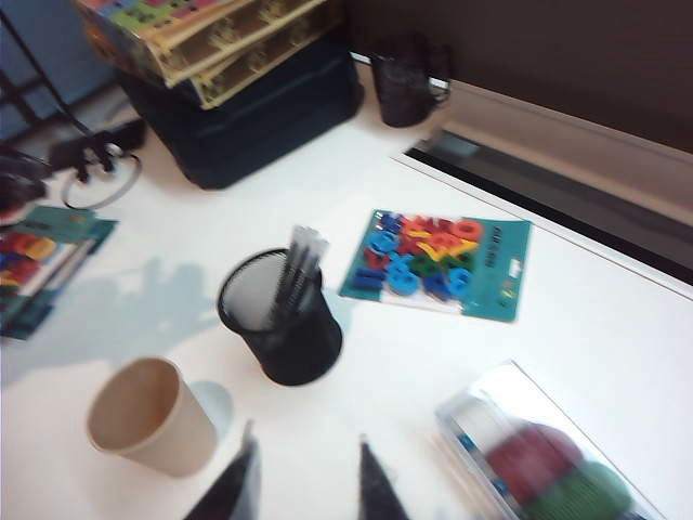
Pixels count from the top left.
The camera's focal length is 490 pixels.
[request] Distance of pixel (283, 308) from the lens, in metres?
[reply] 0.444 metres
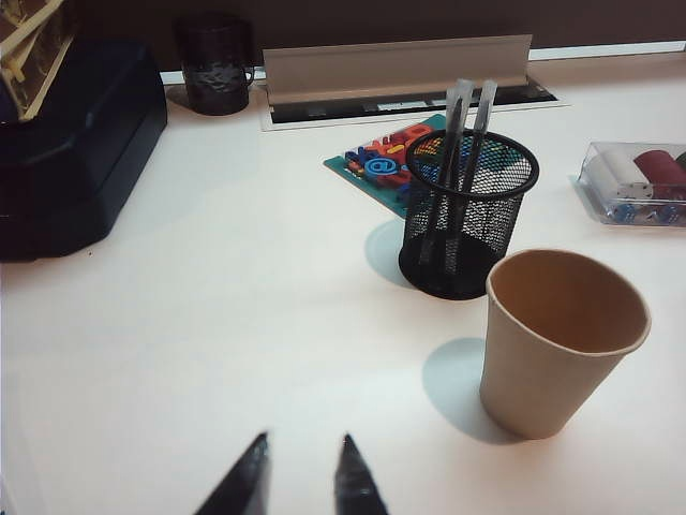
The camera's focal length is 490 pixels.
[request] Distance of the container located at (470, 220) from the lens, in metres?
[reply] 0.321 metres
